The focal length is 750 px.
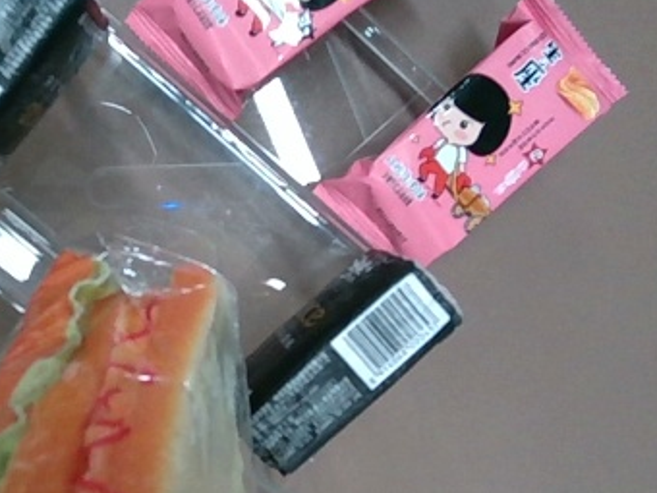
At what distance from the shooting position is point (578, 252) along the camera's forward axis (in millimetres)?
393

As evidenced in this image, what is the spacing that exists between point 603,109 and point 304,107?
127mm

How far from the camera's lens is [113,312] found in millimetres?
173

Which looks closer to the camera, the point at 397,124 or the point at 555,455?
the point at 397,124

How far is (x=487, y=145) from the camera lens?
0.309m

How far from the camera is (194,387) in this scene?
151 mm

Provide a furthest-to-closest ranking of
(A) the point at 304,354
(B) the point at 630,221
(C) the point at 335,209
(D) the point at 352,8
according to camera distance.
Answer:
(B) the point at 630,221 → (C) the point at 335,209 → (D) the point at 352,8 → (A) the point at 304,354

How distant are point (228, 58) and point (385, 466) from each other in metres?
0.216

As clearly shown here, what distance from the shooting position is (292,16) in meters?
0.289

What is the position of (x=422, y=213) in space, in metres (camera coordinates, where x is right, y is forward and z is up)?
(0.036, 0.307, 0.013)

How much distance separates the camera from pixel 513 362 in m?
0.389

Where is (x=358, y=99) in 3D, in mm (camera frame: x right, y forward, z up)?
(13, 363, 69)

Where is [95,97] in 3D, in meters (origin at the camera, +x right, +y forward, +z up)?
(-0.106, 0.332, 0.068)

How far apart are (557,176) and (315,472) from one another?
0.189 metres

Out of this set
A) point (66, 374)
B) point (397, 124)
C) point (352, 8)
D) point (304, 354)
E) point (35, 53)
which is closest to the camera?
point (66, 374)

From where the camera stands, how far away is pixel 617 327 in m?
0.400

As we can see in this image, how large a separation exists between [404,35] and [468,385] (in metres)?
0.174

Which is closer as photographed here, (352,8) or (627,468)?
(352,8)

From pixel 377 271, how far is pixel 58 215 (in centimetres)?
17.0

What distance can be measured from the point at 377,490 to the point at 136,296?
0.239 meters

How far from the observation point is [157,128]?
0.340 metres

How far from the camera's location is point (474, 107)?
307mm
